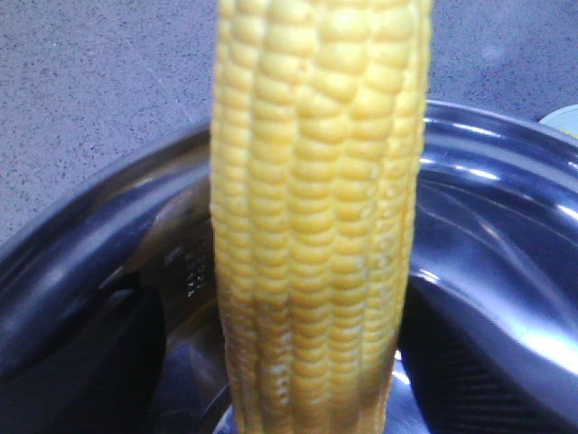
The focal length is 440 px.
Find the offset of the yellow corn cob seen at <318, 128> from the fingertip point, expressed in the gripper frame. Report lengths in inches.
0.2in to the right / 2.2in up / 1.1in back.
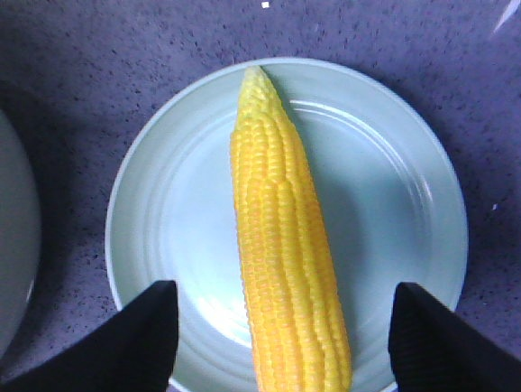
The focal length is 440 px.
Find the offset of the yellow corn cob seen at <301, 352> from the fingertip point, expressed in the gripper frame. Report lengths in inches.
0.2in to the right / 2.7in down / 2.7in forward.
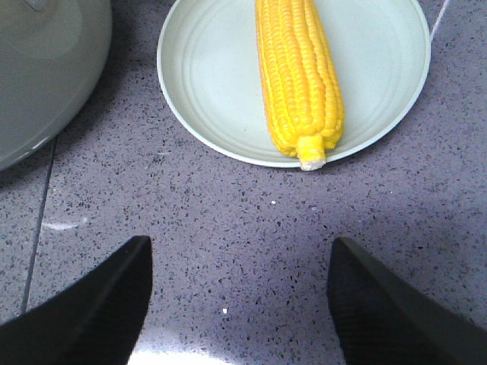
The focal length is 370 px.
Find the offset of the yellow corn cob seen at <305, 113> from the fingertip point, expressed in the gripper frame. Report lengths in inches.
1.5in to the right / 0.9in up / 4.6in forward.
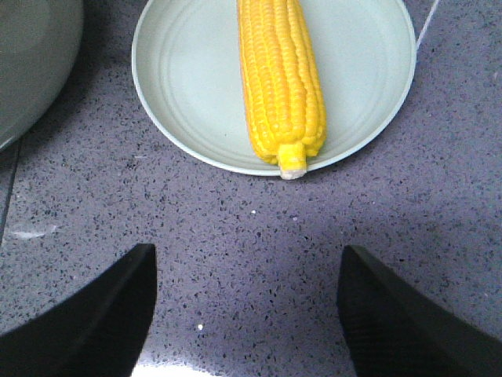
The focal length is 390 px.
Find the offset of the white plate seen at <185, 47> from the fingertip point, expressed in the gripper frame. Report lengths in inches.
1.9in to the left / 2.2in up / 8.2in forward.
